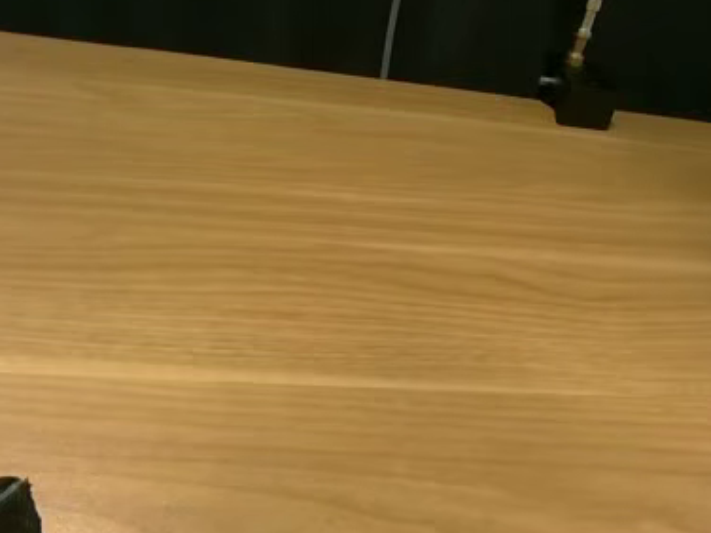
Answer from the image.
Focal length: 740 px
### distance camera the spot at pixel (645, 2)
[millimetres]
roughly 697mm

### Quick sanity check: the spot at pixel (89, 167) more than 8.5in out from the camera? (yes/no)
yes

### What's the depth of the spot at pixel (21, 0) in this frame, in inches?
roughly 25.5in

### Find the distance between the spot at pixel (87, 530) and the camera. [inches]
roughly 9.6in

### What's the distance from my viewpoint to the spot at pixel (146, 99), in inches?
roughly 20.0in

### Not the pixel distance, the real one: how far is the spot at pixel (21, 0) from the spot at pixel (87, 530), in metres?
roughly 0.550m

